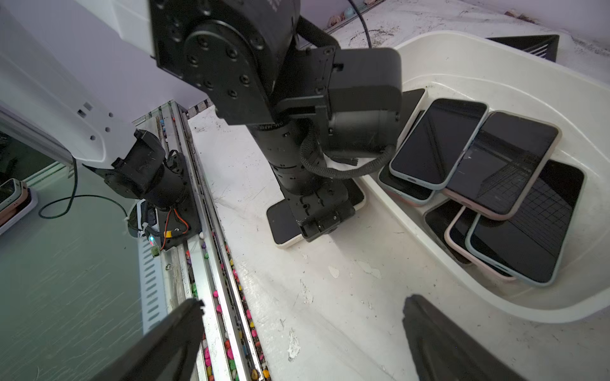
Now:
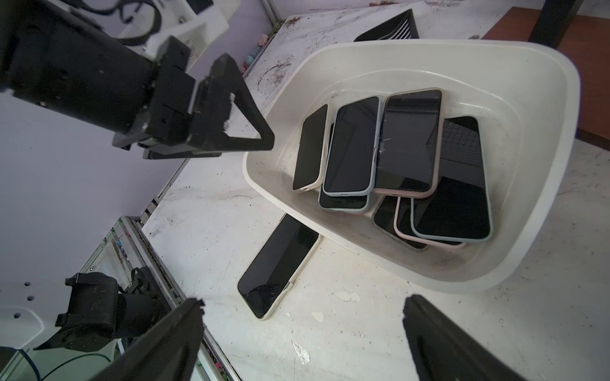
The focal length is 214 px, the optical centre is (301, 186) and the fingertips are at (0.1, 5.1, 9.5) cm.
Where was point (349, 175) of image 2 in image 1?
[423, 165]
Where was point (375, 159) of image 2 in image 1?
[458, 162]
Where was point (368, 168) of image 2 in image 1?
[447, 167]
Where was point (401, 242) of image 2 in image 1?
[444, 249]
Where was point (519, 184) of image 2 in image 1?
[596, 255]
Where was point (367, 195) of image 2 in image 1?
[433, 190]
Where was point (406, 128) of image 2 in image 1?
[503, 149]
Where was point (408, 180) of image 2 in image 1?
[485, 196]
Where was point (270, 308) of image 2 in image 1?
[291, 243]
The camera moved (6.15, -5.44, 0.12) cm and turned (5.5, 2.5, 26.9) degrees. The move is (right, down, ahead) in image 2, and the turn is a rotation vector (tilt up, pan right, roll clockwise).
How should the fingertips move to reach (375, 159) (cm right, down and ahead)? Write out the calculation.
Match in image 1: (458, 162)
Lens distortion: small
With the camera's turn undone = (458, 162) rotated by (-5.5, -2.5, -26.9) degrees = (420, 119)
Parallax in x = 420 - 375 = 45 px
Pixels from centre = 420 - 301 = 119 px
Depth = (focal length × move right - pixels from centre × move ahead) / parallax = (214 × 6.15 - 119 × 0.12) / 45 = (1316.1 - 14.28) / 45 = 1301.82 / 45 = 28.9 cm
Right of the camera ≈ 10.0 cm
Down from the camera ≈ -3.4 cm
Offset = (right, down, depth) - fingertips = (10.0, -3.4, 28.9) - (0.1, 5.1, 9.5) = (9.9, -8.5, 19.4) cm
Between the fingers? no
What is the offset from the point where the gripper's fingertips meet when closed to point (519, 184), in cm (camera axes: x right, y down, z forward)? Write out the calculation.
Match in image 1: (596, 255)
Lens distortion: small
With the camera's turn undone = (596, 255) rotated by (-5.5, -2.5, -26.9) degrees = (575, 139)
Parallax in x = 575 - 519 = 56 px
Pixels from centre = 575 - 301 = 274 px
Depth = (focal length × move right - pixels from centre × move ahead) / parallax = (214 × 6.15 - 274 × 0.12) / 56 = (1316.1 - 32.88) / 56 = 1283.22 / 56 = 22.9 cm
Right of the camera = (x - centre x) × depth / focal length = (519 - 301) × 22.9 / 214 = 23.3 cm
Down from the camera = (y - centre y) × depth / focal length = (184 - 186) × 22.9 / 214 = -0.2 cm
Offset = (right, down, depth) - fingertips = (23.3, -0.2, 22.9) - (0.1, 5.1, 9.5) = (23.2, -5.3, 13.4) cm
Between the fingers? no
